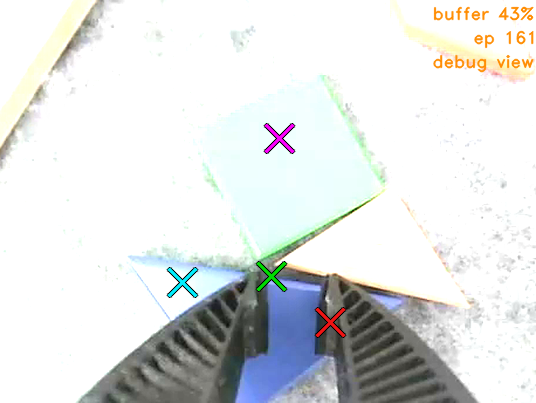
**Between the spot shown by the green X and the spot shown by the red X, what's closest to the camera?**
spot shown by the red X

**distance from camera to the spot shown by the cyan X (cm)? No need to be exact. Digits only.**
13

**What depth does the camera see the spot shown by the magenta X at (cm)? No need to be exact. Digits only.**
13

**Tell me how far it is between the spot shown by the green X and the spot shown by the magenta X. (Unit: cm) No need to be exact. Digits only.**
3

